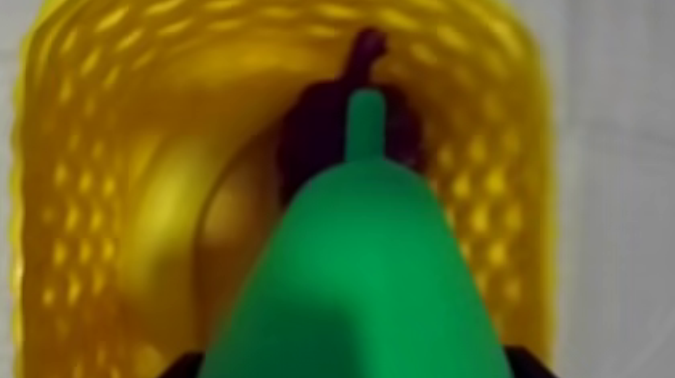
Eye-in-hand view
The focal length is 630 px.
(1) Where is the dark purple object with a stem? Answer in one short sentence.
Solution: The dark purple object is in the yellow basket.
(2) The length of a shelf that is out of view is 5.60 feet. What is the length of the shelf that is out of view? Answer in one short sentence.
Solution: The shelf is 5.60 feet long.
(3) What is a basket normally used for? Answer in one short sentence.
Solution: It is used for holding and carrying things.
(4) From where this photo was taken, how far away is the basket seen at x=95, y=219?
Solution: approx. 21.8 cm
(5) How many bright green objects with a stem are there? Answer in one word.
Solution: One
